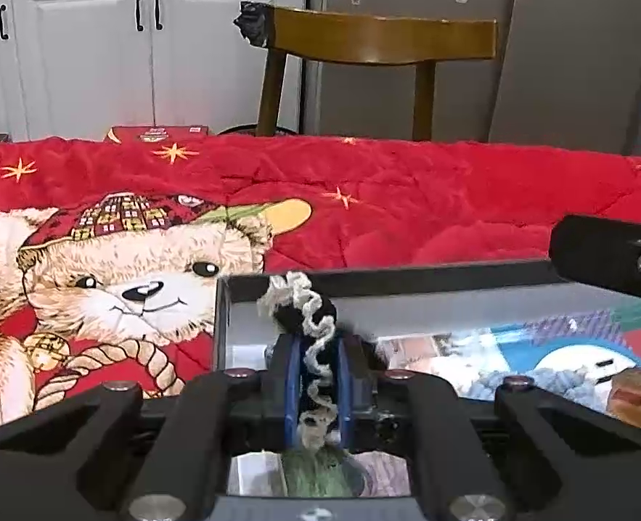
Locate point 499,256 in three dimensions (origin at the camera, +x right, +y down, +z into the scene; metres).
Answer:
(0.107, -0.002, 0.315)

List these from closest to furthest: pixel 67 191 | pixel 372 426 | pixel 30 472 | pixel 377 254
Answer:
pixel 30 472 → pixel 372 426 → pixel 377 254 → pixel 67 191

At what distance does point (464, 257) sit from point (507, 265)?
6.3cm

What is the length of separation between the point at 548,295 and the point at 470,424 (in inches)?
7.70

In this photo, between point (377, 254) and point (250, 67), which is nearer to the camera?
point (377, 254)

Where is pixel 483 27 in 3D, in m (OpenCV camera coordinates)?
(0.294, -0.412, 0.877)

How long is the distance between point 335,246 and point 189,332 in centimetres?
10.6

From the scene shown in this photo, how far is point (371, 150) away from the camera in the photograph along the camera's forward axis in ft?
1.36

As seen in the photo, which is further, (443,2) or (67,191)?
(443,2)

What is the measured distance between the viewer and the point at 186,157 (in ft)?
1.29

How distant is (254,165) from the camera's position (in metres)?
0.39

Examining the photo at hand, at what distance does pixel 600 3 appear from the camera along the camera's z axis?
1162mm

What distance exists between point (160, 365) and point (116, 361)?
0.02 metres

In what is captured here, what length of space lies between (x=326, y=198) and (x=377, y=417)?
10.81 inches

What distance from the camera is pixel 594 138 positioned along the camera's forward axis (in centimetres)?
140.0

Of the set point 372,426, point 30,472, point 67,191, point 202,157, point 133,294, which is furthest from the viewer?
point 202,157

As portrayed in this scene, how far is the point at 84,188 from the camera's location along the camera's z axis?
347 mm

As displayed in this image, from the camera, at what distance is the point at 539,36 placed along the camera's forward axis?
1.21 m

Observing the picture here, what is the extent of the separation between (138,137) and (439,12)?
3.156 ft

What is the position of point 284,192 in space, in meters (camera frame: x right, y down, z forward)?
(-0.024, -0.046, 0.363)

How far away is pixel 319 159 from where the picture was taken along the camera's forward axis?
1.326ft

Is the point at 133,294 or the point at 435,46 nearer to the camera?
the point at 133,294

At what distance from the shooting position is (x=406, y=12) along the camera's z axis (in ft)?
3.81
